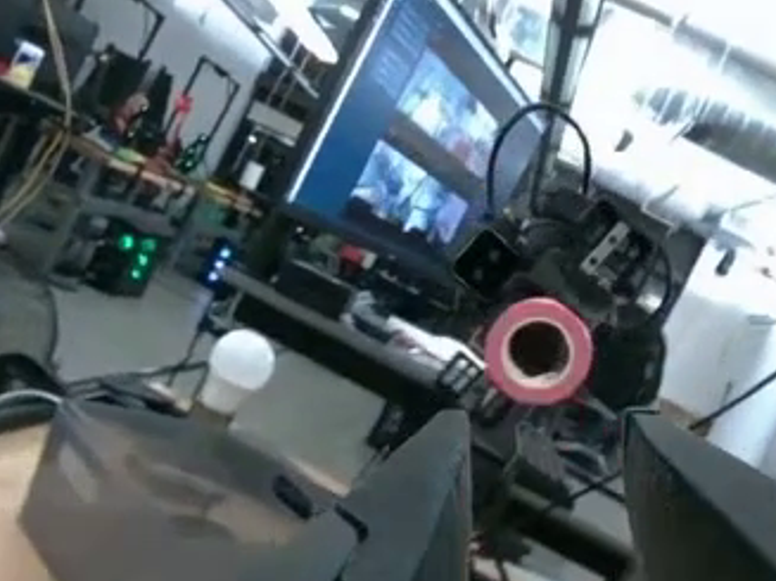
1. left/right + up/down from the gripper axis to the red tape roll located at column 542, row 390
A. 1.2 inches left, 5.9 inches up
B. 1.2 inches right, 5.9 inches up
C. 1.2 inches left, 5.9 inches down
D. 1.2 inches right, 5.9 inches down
D
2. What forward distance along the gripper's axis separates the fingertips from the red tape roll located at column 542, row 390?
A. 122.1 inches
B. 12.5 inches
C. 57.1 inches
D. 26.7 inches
B
